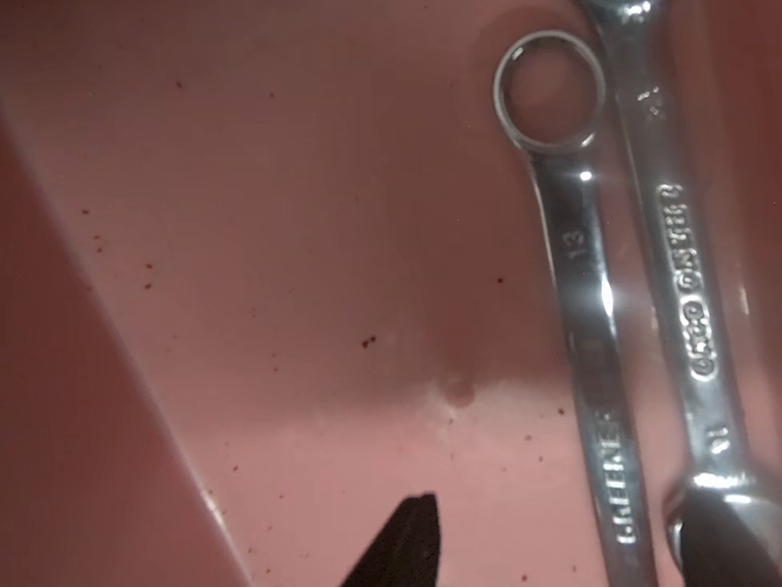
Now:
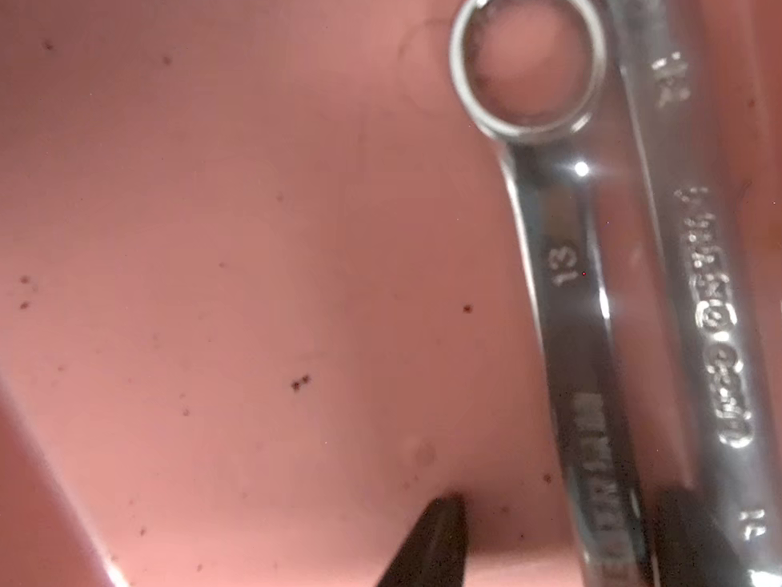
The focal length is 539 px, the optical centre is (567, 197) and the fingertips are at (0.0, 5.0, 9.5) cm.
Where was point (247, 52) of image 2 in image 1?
[335, 88]
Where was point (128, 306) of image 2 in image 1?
[232, 285]
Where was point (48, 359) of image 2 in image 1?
[164, 330]
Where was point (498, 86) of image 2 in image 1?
[525, 112]
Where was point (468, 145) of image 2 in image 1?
[504, 156]
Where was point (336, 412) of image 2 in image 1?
[396, 364]
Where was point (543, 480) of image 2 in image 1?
[559, 413]
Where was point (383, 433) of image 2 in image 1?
[433, 380]
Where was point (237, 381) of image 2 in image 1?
[318, 342]
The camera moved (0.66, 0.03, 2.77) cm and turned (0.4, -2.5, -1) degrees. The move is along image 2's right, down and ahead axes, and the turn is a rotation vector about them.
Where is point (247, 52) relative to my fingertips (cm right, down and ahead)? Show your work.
Match in image 1: (335, 88)
Lens distortion: small
Corrected for the turn = (335, 88) rotated by (-0.4, 2.5, 1) degrees = (365, 90)
Disparity in x = 365 - 247 = 118 px
Pixels from centre = 365 - 567 = -202 px
Depth = (focal length * move right - pixels from centre * move ahead) / disparity = (539 * 0.66 - (-202) * 2.77) / 118 = (355.74 - (-559.54)) / 118 = 915.28 / 118 = 7.8 cm
Right of the camera = (x - centre x) * depth / focal length = (247 - 567) * 7.8 / 539 = -4.6 cm
Down from the camera = (y - centre y) * depth / focal length = (52 - 197) * 7.8 / 539 = -2.1 cm
Offset = (right, down, depth) - fingertips = (-4.6, -2.1, 7.8) - (0.0, 5.0, 9.5) = (-4.6, -7.1, -1.7) cm
Would the fingertips close on that exact spot? no
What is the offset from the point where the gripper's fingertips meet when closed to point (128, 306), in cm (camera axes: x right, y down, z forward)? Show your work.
Match in image 1: (232, 285)
Lens distortion: small
Corrected for the turn = (232, 285) rotated by (-0.4, 2.5, 1) degrees = (262, 281)
Disparity in x = 262 - 128 = 134 px
Pixels from centre = 262 - 567 = -305 px
Depth = (focal length * move right - pixels from centre * move ahead) / disparity = (539 * 0.66 - (-305) * 2.77) / 134 = (355.74 - (-844.85)) / 134 = 1200.59 / 134 = 9.0 cm
Right of the camera = (x - centre x) * depth / focal length = (128 - 567) * 9.0 / 539 = -7.3 cm
Down from the camera = (y - centre y) * depth / focal length = (306 - 197) * 9.0 / 539 = 1.8 cm
Offset = (right, down, depth) - fingertips = (-7.3, 1.8, 9.0) - (0.0, 5.0, 9.5) = (-7.3, -3.2, -0.5) cm
Would the fingertips close on that exact spot? no
